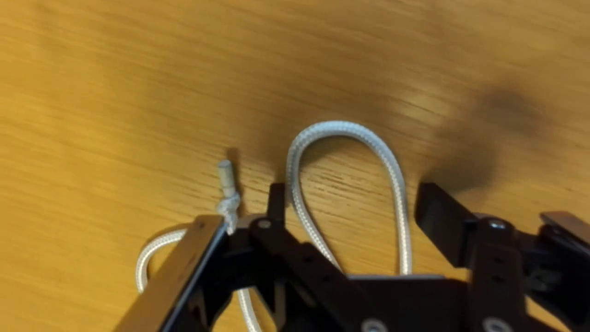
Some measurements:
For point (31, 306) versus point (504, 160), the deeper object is point (31, 306).
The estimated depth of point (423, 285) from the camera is 3.7 in.
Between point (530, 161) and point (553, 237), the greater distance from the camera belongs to point (530, 161).
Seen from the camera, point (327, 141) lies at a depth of 6.2 in.
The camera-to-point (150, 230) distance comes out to 7.3 in.
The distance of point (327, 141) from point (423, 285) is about 3.2 in.
